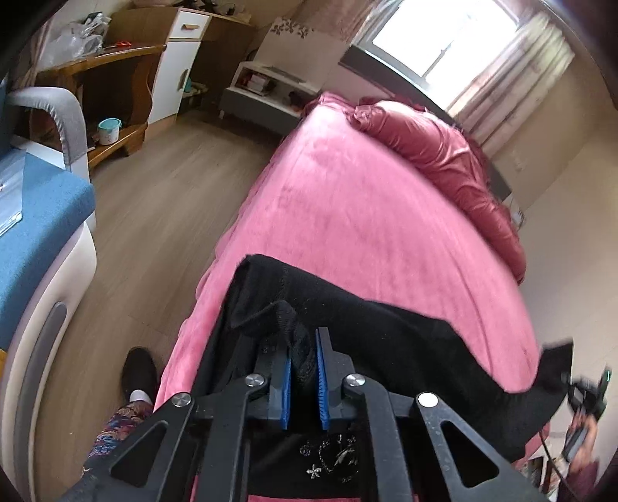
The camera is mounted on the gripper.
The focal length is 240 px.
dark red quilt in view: true
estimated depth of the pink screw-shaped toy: not in frame
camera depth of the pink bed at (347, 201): 44.0 cm
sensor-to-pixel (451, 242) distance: 62.9 cm
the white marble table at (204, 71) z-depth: no white marble table in this image
